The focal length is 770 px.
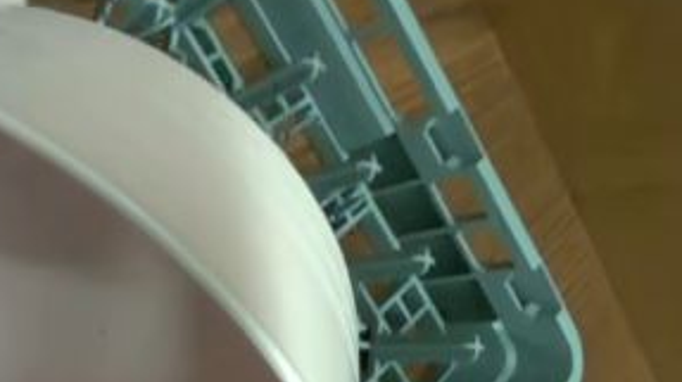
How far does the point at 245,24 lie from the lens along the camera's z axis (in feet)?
1.40

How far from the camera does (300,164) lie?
0.43 metres

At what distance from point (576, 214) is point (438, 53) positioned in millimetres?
169

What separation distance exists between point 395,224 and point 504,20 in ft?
0.63

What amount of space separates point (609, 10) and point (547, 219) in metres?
0.15

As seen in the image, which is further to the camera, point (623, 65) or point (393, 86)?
point (623, 65)

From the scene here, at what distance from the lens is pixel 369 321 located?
1.406ft

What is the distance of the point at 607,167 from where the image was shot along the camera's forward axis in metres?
0.55

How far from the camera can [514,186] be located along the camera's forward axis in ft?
1.79

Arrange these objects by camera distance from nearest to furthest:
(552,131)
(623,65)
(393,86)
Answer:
(393,86) < (623,65) < (552,131)

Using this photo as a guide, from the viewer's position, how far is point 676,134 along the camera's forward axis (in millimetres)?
500

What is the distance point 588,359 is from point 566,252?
0.266ft

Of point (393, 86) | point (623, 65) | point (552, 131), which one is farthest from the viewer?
point (552, 131)

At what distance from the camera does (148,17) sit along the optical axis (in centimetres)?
38.1

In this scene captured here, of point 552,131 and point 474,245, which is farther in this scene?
point 552,131

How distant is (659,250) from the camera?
0.55 metres

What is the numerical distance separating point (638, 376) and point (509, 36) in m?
0.28

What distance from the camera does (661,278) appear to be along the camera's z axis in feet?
1.84

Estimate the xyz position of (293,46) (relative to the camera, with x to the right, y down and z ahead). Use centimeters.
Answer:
(-2.5, -7.7, 41.7)

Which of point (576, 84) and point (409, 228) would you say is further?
point (576, 84)

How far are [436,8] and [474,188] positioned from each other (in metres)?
0.18

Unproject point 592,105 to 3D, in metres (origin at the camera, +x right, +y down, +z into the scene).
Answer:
(0.173, -0.058, 0.532)

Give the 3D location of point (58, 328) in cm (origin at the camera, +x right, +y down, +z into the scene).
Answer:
(-5.6, 2.7, 15.1)
